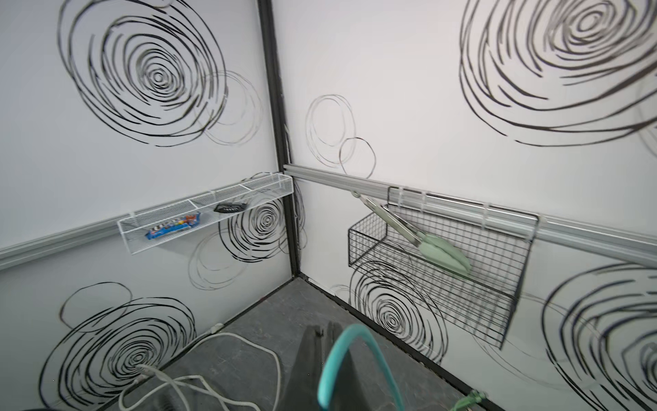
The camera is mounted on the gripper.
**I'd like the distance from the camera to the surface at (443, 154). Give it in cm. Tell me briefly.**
The surface at (443, 154) appears at a camera distance of 46.0 cm.

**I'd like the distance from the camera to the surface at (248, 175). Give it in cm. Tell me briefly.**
The surface at (248, 175) appears at a camera distance of 75.6 cm.

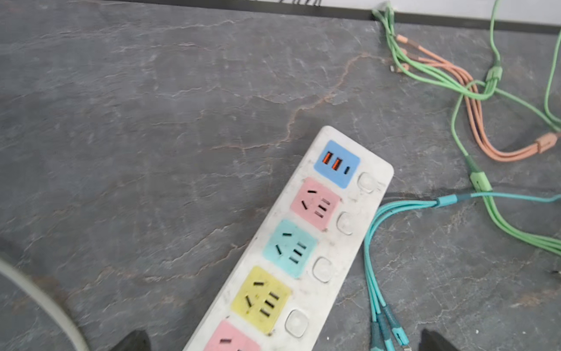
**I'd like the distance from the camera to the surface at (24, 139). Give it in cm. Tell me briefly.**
The surface at (24, 139) appears at a camera distance of 26.7 cm.

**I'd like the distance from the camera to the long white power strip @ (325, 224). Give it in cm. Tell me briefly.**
The long white power strip @ (325, 224) appears at a camera distance of 24.6 cm.

